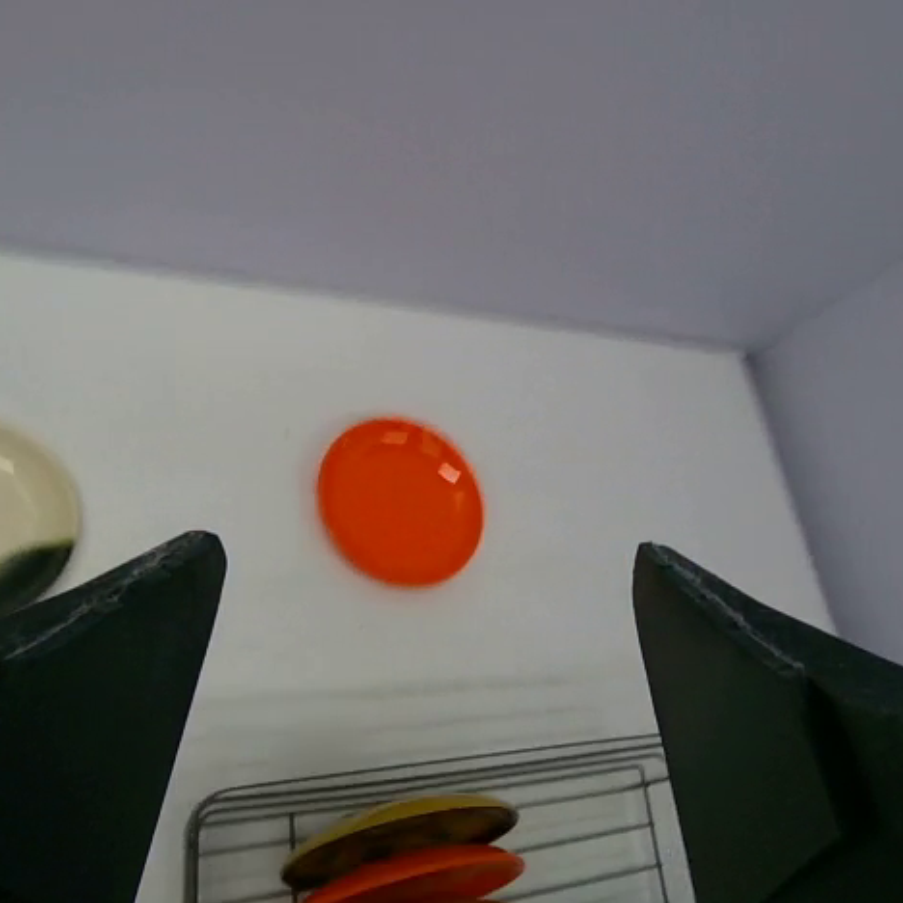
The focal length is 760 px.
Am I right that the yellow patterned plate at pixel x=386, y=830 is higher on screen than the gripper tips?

No.

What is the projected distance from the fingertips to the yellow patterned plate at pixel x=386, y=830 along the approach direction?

Moving straight along its axis, the tool tip reaches the level of the yellow patterned plate at pixel x=386, y=830 after 1.1 in.

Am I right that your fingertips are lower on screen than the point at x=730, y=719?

No.

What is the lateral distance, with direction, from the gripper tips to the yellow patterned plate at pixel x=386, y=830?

Taken left-right from the claw, the yellow patterned plate at pixel x=386, y=830 is located 1.2 in left.

